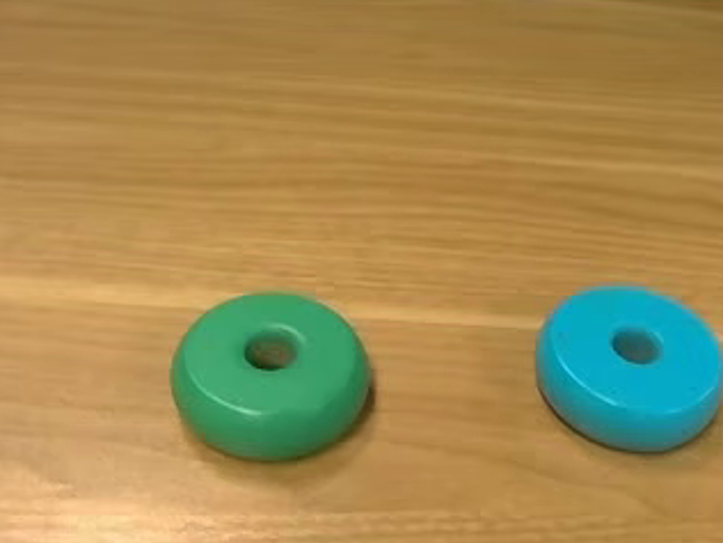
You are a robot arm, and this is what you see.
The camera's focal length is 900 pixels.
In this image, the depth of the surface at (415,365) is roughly 293 millimeters.
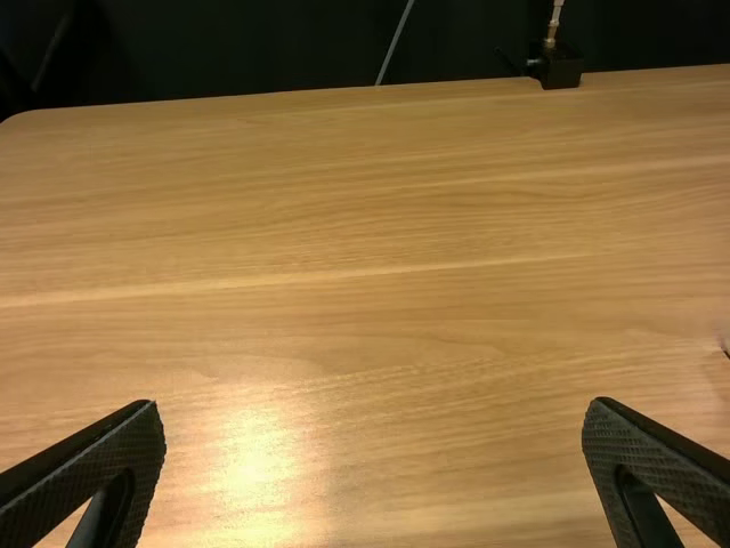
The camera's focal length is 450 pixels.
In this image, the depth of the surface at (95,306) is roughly 298 millimeters.
